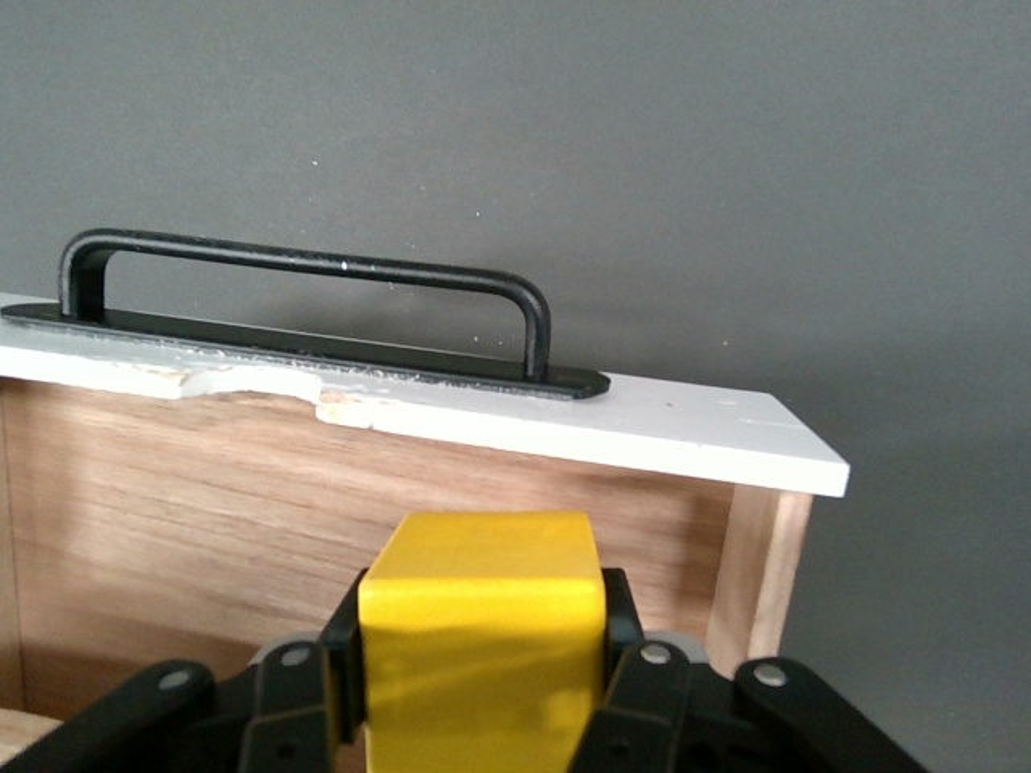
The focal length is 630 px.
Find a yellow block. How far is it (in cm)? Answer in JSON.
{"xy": [480, 604], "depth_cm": 11.8}
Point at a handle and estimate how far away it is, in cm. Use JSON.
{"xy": [84, 261], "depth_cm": 20.5}
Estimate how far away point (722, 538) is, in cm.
23.3
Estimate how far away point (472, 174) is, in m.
0.326
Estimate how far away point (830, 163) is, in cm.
30.6
